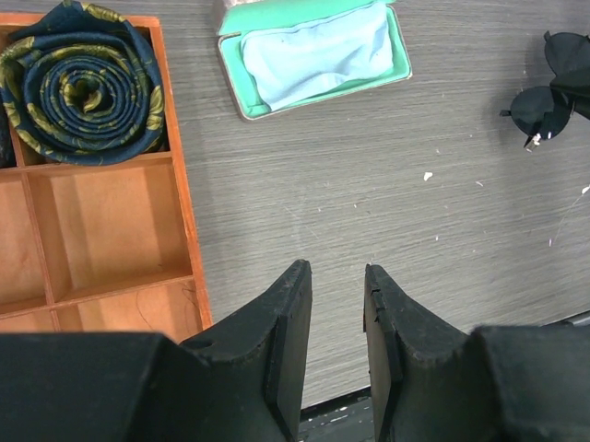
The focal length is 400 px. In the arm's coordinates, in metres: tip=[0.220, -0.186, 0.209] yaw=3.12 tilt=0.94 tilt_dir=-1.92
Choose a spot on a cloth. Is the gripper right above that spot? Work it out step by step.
Cloth: at (303, 59)
Going straight down, the gripper lands at: (245, 245)
Offset right in the picture ≈ 0.045 m
Offset up in the picture ≈ 0.154 m
Picture right, in the arm's axes = (cos(yaw), sin(yaw)) = (cos(3.12), sin(3.12)) = (-1.000, 0.022)
Picture up, in the arm's axes = (-sin(yaw), cos(yaw)) = (-0.022, -1.000)
Move = offset right × picture right + offset up × picture up = 0.045 × (-1.000, 0.022) + 0.154 × (-0.022, -1.000) = (-0.048, -0.153) m
Target = tip + move = (0.220, -0.186) + (-0.048, -0.153) = (0.172, -0.339) m
Distance to move = √((-0.048)² + (-0.153)²) = 0.160 m
Lined up (within 0.02 m)? 0.160 ≥ 0.02, so no
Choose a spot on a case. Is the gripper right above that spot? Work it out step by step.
Case: at (77, 257)
Going straight down, the gripper lands at: (245, 245)
Offset right in the picture ≈ -0.119 m
Offset up in the picture ≈ -0.006 m
Picture right, in the arm's axes = (cos(yaw), sin(yaw)) = (cos(3.12), sin(3.12)) = (-1.000, 0.022)
Picture up, in the arm's axes = (-sin(yaw), cos(yaw)) = (-0.022, -1.000)
Move = offset right × picture right + offset up × picture up = -0.119 × (-1.000, 0.022) + (-0.006) × (-0.022, -1.000) = (0.119, 0.003) m
Target = tip + move = (0.220, -0.186) + (0.119, 0.003) = (0.339, -0.183) m
Distance to move = √(0.119² + 0.003²) = 0.119 m
Lined up (within 0.02 m)? 0.119 ≥ 0.02, so no
